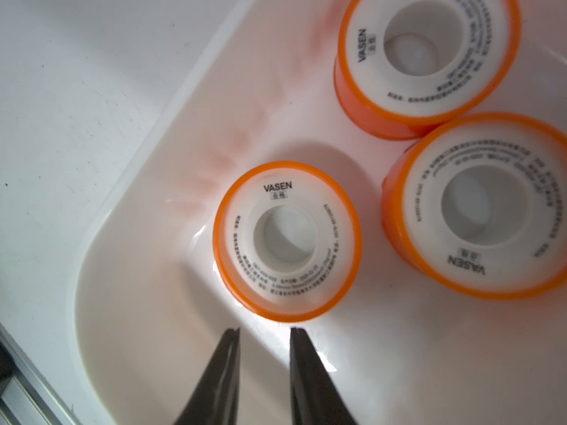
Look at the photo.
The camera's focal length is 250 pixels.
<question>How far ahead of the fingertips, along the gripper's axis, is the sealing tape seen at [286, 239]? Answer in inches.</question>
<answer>~2.1 inches.</answer>
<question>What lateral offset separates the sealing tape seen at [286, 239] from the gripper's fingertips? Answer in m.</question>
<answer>Right 0.014 metres.</answer>
